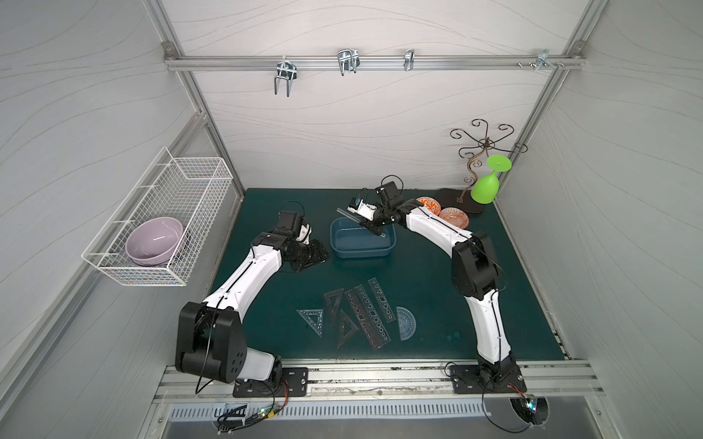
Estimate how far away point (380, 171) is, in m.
1.193
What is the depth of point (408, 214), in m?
0.720
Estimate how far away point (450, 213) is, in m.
1.111
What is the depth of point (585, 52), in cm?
78.6
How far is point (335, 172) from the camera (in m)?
1.182
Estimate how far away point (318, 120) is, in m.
1.001
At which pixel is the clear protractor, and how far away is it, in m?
(406, 324), 0.859 m
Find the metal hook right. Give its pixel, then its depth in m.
(542, 59), 0.775 m
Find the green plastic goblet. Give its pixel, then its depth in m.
(484, 190), 0.919 m
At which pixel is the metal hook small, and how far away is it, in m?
(408, 65), 0.792 m
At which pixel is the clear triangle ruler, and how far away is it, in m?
(314, 316), 0.872 m
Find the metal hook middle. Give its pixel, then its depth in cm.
(348, 57), 77.6 cm
